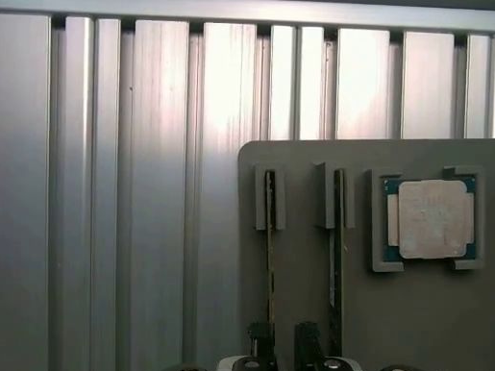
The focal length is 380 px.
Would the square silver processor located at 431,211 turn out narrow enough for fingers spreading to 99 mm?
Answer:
yes
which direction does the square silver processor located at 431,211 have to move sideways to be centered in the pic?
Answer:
left
